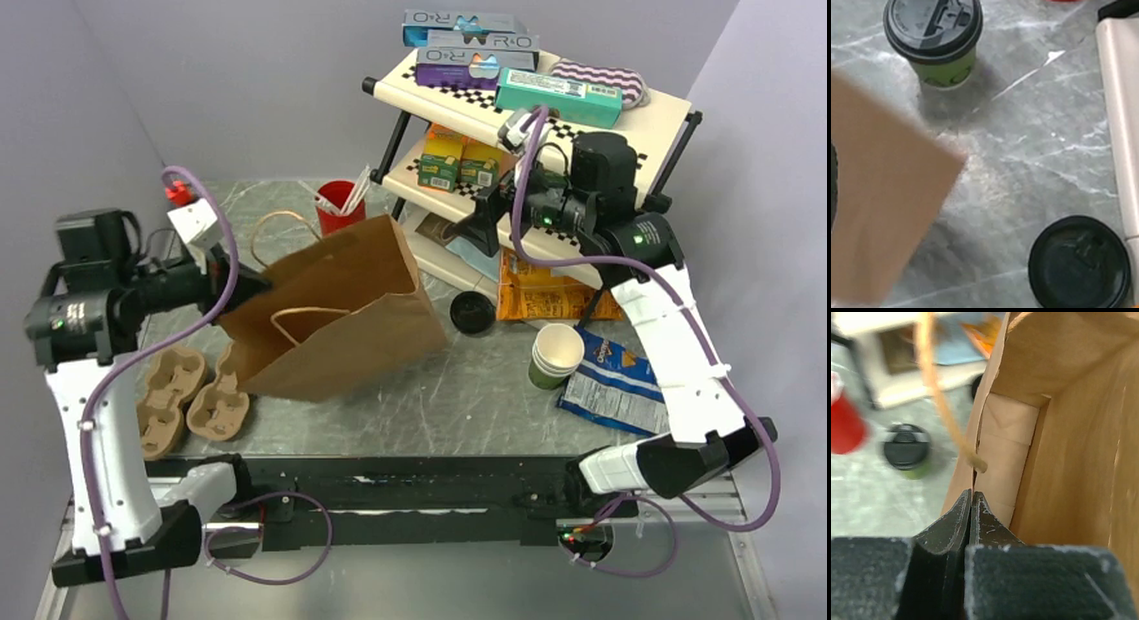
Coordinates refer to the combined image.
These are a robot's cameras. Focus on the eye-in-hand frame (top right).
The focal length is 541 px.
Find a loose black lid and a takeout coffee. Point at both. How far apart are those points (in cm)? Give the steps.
Loose black lid: at (1078, 269), depth ≈ 49.5 cm
Takeout coffee: at (935, 29), depth ≈ 48.0 cm
Difference in the image plane ≈ 25.4 cm
Depth difference = 49.5 − 48.0 = 1.5 cm
Distance = √(difference in the image plane² + depth difference²) = √(25.4² + 1.5²) = 25.4 cm
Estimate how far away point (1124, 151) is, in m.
0.53
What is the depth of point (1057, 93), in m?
0.58
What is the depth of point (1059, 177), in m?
0.55
